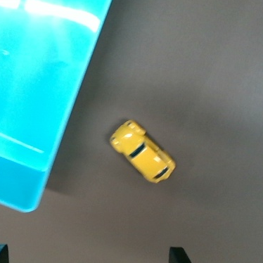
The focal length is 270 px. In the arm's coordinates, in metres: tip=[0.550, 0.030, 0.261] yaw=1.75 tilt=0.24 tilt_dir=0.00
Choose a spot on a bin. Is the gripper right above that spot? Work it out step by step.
Bin: at (31, 184)
Where the gripper would land: (106, 144)
Gap right in the picture ≈ -0.108 m
Gap up in the picture ≈ -0.046 m
Picture right, in the arm's axes = (cos(yaw), sin(yaw)) = (cos(1.75), sin(1.75)) = (-0.178, 0.984)
Picture up, in the arm's axes = (-sin(yaw), cos(yaw)) = (-0.984, -0.178)
Move = gap right · picture right + gap up · picture up = -0.108 · (-0.178, 0.984) + (-0.046) · (-0.984, -0.178) = (0.064, -0.098) m
New position = tip + move = (0.550, 0.030) + (0.064, -0.098) = (0.614, -0.068) m
Length of the move = √(0.064² + (-0.098)²) = 0.117 m
Lined up (within 0.02 m)? 0.117 ≥ 0.02, so no
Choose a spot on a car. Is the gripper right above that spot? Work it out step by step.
Car: at (142, 150)
Where the gripper would land: (106, 144)
Gap right in the picture ≈ 0.053 m
Gap up in the picture ≈ -0.003 m
Picture right, in the arm's axes = (cos(yaw), sin(yaw)) = (cos(1.75), sin(1.75)) = (-0.178, 0.984)
Picture up, in the arm's axes = (-sin(yaw), cos(yaw)) = (-0.984, -0.178)
Move = gap right · picture right + gap up · picture up = 0.053 · (-0.178, 0.984) + (-0.003) · (-0.984, -0.178) = (-0.006, 0.053) m
New position = tip + move = (0.550, 0.030) + (-0.006, 0.053) = (0.544, 0.083) m
Length of the move = √((-0.006)² + 0.053²) = 0.053 m
Lined up (within 0.02 m)? 0.053 ≥ 0.02, so no
